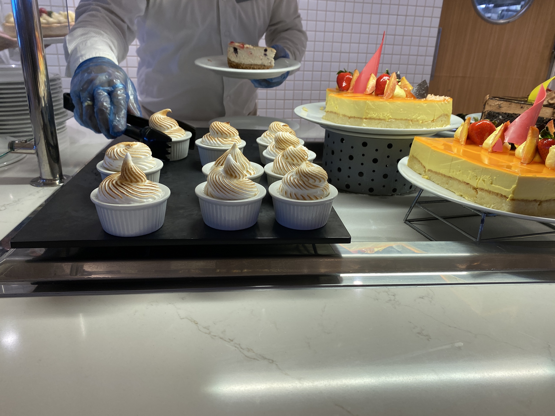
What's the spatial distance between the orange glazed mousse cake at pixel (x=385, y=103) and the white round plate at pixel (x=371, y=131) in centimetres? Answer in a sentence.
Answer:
Measured in 3D, the distance from the orange glazed mousse cake at pixel (x=385, y=103) to the white round plate at pixel (x=371, y=131) is 12.6 cm.
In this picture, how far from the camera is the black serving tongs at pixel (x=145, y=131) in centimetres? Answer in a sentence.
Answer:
Measured from the camera, the black serving tongs at pixel (x=145, y=131) is 88.5 cm away.
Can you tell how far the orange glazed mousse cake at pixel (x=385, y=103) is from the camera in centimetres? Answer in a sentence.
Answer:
The camera is separated from the orange glazed mousse cake at pixel (x=385, y=103) by 92.3 cm.
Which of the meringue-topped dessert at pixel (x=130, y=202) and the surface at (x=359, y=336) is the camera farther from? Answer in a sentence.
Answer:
For the meringue-topped dessert at pixel (x=130, y=202) versus the surface at (x=359, y=336), the deeper object is the meringue-topped dessert at pixel (x=130, y=202).
